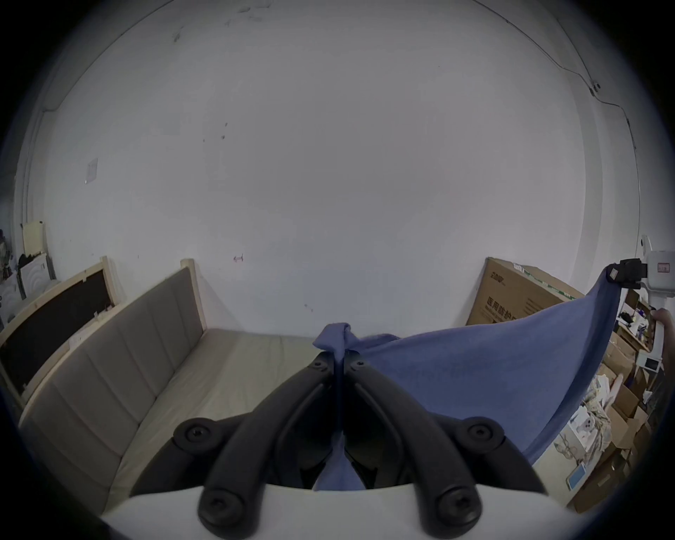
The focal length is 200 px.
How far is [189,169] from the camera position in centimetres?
67.4

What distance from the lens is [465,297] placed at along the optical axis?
0.98m

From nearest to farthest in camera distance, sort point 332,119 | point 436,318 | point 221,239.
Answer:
point 332,119, point 221,239, point 436,318

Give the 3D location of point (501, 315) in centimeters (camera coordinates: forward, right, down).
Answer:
(76.1, 81.2, 22.0)

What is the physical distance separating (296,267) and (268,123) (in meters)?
0.64

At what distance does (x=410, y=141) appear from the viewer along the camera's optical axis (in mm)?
700

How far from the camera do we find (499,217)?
825mm

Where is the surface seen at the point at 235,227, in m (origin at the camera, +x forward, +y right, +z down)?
(0.788, -0.449, -0.191)

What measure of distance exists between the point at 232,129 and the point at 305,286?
784 millimetres

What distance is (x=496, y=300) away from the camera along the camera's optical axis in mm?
812

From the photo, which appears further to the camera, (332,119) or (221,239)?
(221,239)

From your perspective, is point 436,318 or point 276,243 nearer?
point 276,243

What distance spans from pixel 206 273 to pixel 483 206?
1.42 m

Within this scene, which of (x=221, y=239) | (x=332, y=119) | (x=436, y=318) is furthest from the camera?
(x=436, y=318)

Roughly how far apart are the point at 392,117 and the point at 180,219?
1065mm

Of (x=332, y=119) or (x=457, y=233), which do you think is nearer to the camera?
(x=332, y=119)

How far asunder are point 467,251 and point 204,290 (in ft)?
4.45

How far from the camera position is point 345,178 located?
29.52 inches

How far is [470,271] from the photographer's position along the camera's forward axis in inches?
36.40

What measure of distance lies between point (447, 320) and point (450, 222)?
21.87 inches

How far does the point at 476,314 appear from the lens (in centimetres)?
95.3

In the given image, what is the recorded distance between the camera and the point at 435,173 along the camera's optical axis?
75.0 cm

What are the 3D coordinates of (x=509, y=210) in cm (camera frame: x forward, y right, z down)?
(81.2, 96.1, -33.7)
